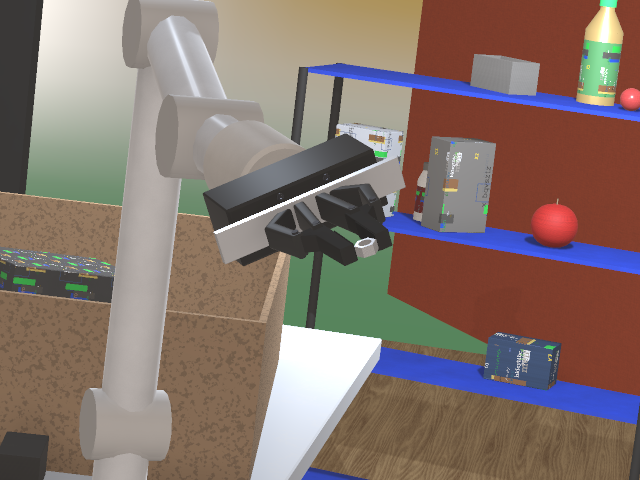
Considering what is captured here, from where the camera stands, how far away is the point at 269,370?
2.36 m

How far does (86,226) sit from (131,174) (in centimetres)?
87.0

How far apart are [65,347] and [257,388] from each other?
0.19 metres

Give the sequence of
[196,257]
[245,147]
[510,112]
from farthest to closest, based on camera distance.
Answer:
[510,112]
[196,257]
[245,147]

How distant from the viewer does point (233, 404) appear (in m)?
2.09

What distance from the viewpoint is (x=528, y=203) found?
6682 millimetres

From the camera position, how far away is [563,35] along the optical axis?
6530 mm

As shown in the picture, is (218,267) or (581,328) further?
(581,328)

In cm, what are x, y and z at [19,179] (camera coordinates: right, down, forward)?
(-69.8, -14.0, 505.4)

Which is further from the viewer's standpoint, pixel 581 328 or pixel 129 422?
pixel 581 328

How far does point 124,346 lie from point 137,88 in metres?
0.22

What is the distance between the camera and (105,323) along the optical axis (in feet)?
6.82

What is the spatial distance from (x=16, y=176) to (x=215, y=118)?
3.54 metres

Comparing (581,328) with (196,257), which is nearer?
(196,257)

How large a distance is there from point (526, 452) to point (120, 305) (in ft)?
12.64

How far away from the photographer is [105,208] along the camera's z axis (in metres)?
2.66

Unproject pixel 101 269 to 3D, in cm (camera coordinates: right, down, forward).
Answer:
(-24.1, 3.2, 239.7)

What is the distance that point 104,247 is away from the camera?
2.67 metres

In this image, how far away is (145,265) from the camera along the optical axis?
5.951 feet

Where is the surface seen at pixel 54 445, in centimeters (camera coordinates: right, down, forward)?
(-25.6, 19.8, 209.9)

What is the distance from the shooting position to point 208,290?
267.4 cm

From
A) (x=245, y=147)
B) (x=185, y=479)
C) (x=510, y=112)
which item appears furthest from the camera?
(x=510, y=112)

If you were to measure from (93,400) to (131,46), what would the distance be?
0.30m
